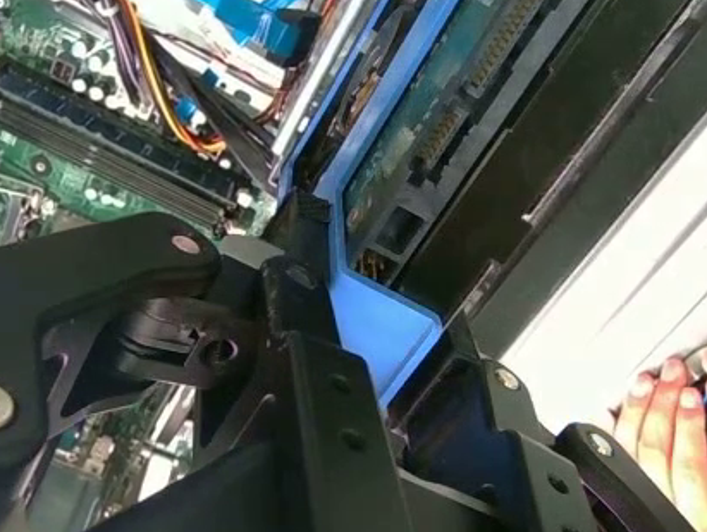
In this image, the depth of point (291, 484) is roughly 3.0 in.
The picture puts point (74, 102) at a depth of 13.7 in.
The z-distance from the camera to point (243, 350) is 4.5 in.
